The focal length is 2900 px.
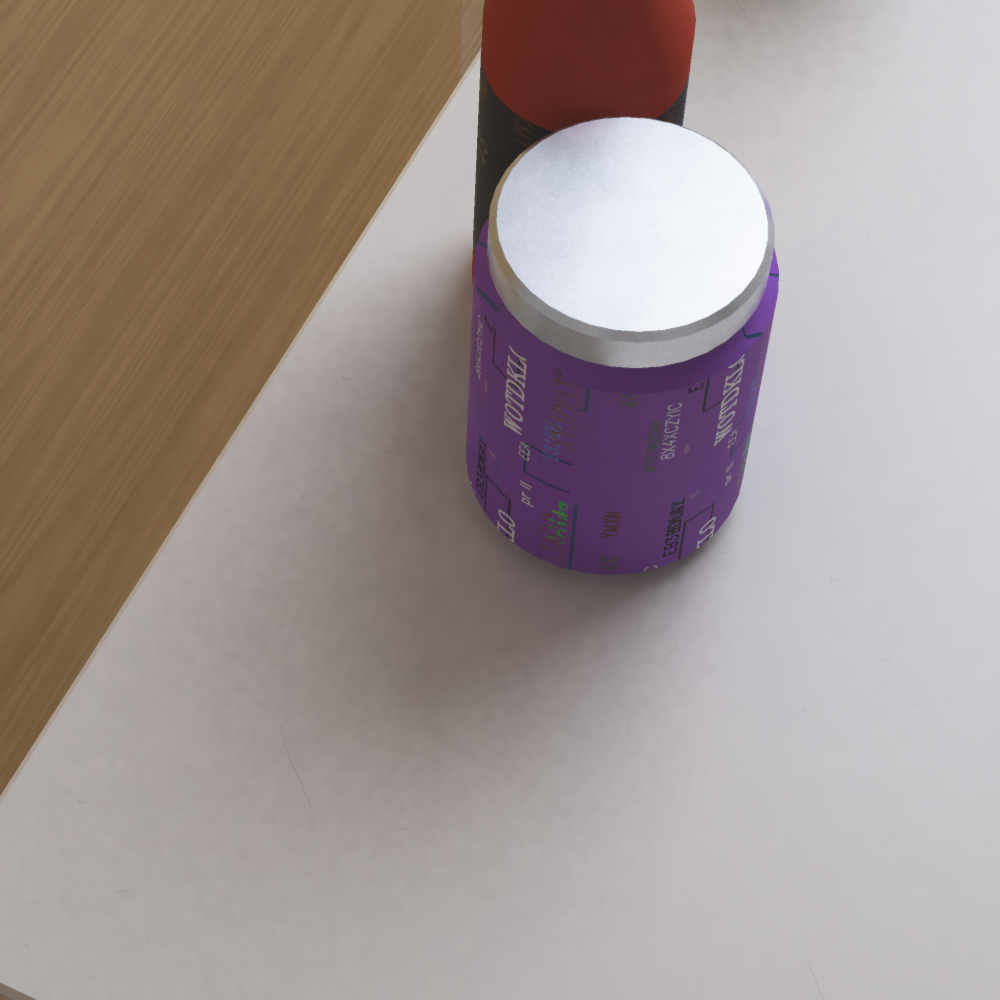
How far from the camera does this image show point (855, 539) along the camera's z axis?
83.1 centimetres

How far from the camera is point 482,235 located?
2.512ft

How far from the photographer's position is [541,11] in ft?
2.490

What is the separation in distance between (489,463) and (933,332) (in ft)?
0.513

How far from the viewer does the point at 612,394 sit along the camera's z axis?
2.431ft

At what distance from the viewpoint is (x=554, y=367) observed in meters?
0.742

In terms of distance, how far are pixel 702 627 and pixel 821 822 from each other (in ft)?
0.221

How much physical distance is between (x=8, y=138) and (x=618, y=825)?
652 millimetres

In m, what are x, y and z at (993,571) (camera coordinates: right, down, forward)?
(0.141, 0.020, 0.826)

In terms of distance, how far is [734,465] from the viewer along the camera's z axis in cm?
80.1

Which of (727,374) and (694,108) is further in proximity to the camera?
(694,108)

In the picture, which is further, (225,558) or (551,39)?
(225,558)

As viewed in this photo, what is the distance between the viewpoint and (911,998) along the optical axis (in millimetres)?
754

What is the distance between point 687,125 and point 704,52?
1.24 inches

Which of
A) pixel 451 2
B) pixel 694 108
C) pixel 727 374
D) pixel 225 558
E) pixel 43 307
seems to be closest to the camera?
pixel 727 374

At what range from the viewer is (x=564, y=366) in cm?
74.1

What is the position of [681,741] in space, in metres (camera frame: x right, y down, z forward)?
(0.050, 0.066, 0.793)
